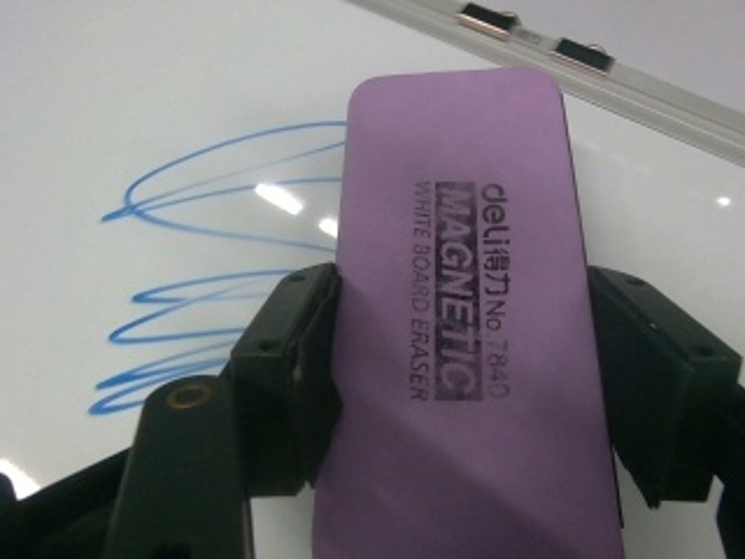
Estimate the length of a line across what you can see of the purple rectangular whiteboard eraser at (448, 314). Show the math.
Real span ≈ 4.2 cm
Edges: (338, 314), (590, 314)
Span in pixels = 590 − 338 = 252 px
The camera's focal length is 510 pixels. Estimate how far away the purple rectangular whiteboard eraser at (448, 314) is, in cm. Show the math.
Depth = focal length × real span / span in pixels = 510 × 4.2 / 252 = 8.5 cm
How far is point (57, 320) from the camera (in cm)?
12.9
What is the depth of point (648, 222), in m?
0.139
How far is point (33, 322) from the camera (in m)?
0.129
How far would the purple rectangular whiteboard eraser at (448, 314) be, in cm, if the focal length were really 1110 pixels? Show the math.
Depth = focal length × real span / span in pixels = 1110 × 4.2 / 252 = 18.5 cm
